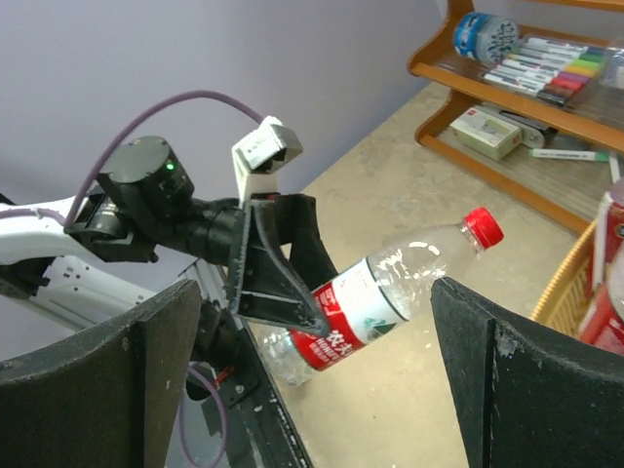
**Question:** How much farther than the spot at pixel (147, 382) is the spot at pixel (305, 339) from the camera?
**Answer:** 24.8 centimeters.

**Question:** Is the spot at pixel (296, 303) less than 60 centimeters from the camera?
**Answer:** Yes.

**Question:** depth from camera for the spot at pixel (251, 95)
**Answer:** 83.4 centimeters.

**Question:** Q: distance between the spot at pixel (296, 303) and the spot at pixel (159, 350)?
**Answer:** 23.4 centimeters.

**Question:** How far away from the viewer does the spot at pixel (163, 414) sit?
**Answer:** 11.3 centimeters.

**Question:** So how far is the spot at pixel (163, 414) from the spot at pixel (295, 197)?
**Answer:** 30.9 centimeters.

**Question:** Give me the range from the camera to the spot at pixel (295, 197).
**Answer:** 41.0 centimeters.

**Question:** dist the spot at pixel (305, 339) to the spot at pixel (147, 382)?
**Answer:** 25.6 centimeters.

